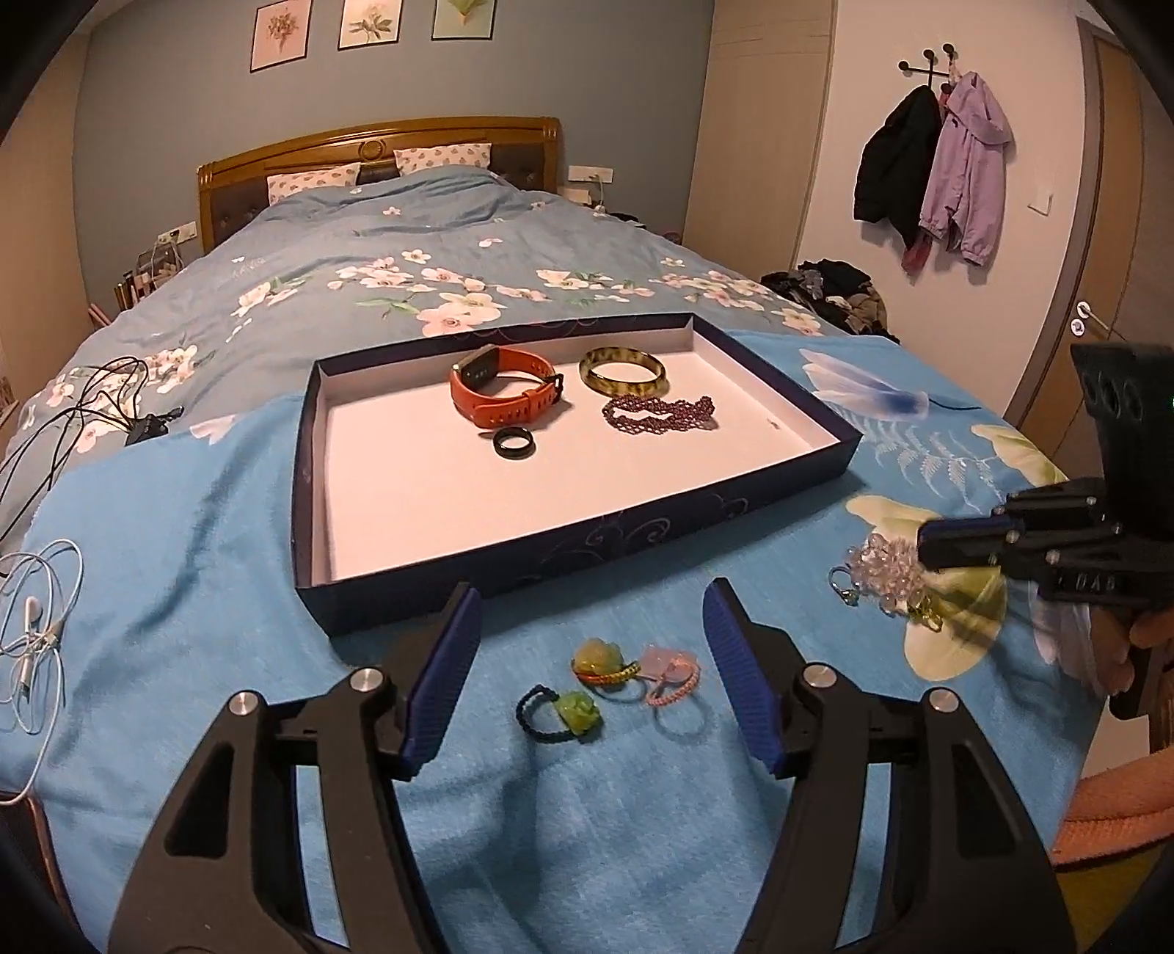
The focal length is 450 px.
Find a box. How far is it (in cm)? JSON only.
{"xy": [405, 498], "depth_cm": 20.8}
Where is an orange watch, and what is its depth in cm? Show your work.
Location: (483, 365)
Endpoints: (451, 394), (561, 375)
Size in the image = √((561 − 451)² + (394 − 375)²) = 112 px
Actual size ≈ 6.7 cm
Distance from the camera = focal length × actual size / size in the image = 450 × 6.7 / 112 = 26.9 cm
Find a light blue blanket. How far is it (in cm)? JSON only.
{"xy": [637, 839], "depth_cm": 10.5}
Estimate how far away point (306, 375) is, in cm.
39.5
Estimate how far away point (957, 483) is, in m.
0.265
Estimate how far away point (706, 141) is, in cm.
200.4
